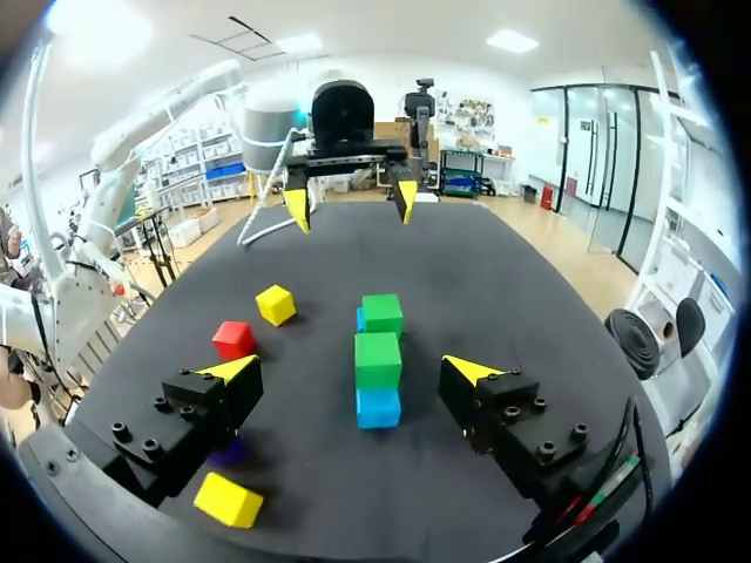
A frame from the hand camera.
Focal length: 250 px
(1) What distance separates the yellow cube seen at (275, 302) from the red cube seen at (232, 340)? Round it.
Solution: About 7 centimetres.
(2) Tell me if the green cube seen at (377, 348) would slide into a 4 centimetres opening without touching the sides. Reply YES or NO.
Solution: YES.
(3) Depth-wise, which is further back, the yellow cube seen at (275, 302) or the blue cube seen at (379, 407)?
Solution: The yellow cube.
